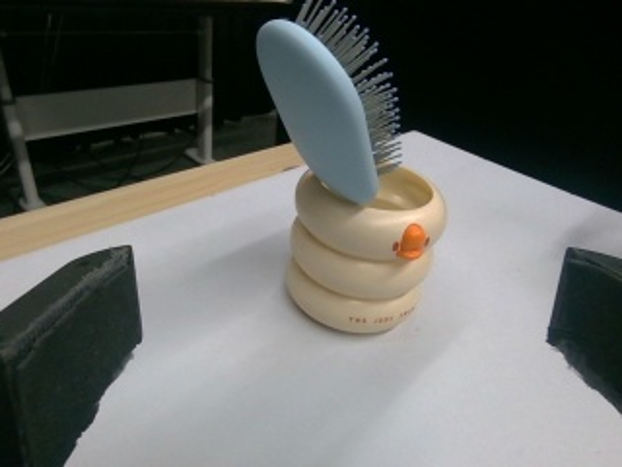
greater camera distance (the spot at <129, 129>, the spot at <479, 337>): The spot at <129, 129>
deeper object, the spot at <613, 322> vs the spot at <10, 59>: The spot at <10, 59>
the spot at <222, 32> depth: 6.7 ft
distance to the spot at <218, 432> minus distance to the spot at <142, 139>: -6.1 ft
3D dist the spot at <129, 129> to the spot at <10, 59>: 2.3 ft
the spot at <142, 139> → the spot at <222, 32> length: 2.1 ft
